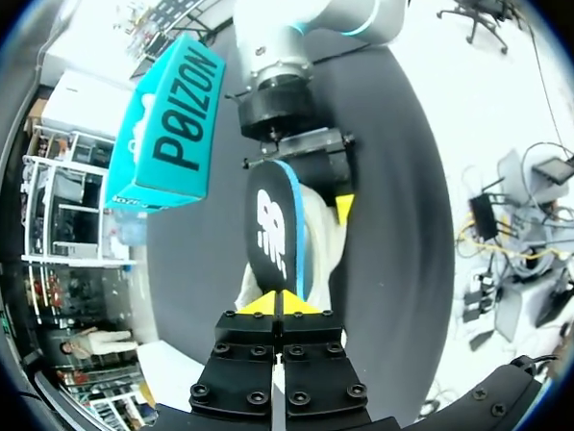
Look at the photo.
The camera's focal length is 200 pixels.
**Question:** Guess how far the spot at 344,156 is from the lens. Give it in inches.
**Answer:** The range from the camera to the spot at 344,156 is 8.5 in.

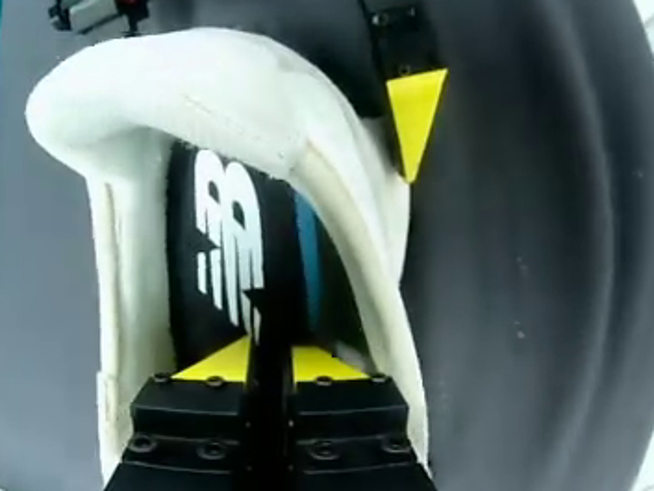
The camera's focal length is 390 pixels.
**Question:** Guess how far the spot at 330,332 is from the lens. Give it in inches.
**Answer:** The range from the camera to the spot at 330,332 is 4.5 in.

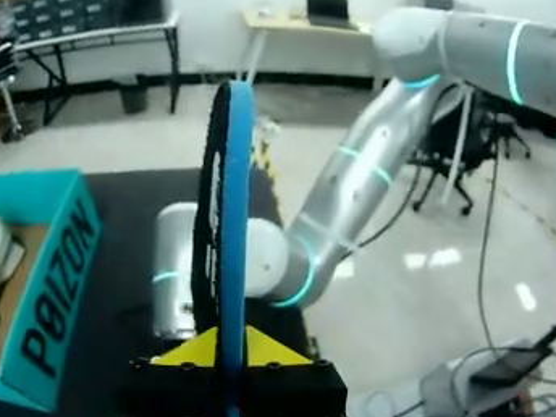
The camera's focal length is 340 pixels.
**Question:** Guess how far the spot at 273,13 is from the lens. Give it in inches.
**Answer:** The range from the camera to the spot at 273,13 is 94.2 in.

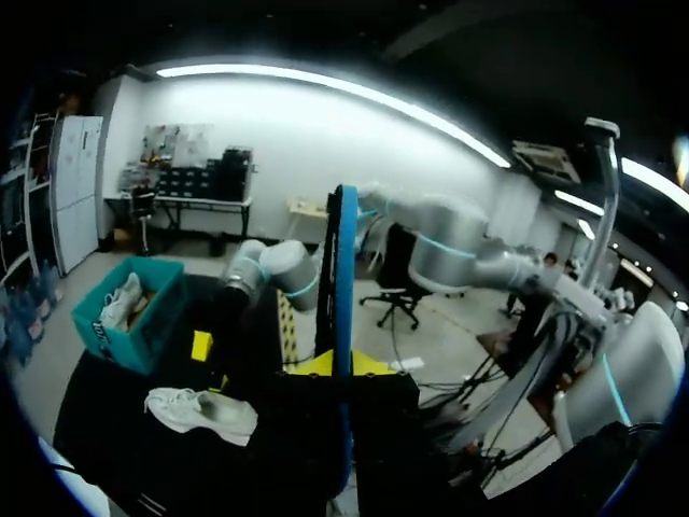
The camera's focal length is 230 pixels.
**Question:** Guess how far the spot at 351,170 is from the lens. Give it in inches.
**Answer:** The range from the camera to the spot at 351,170 is 120.6 in.

